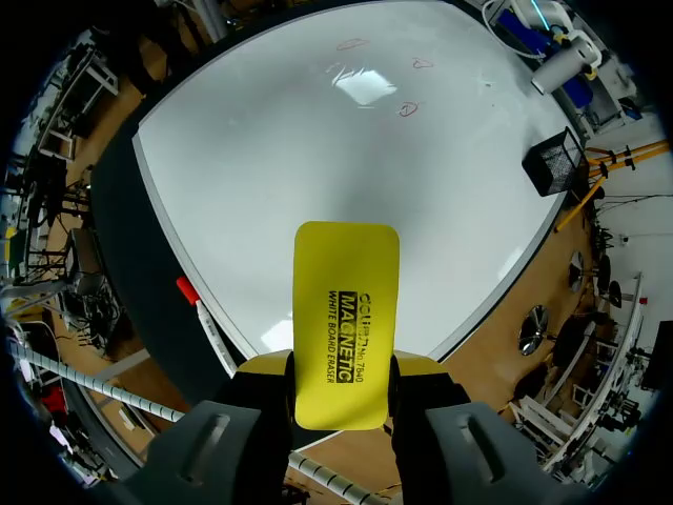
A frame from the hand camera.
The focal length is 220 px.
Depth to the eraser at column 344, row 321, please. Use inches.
3.5 inches
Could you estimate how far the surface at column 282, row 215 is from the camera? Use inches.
9.0 inches
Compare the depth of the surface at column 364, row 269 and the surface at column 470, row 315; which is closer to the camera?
the surface at column 364, row 269
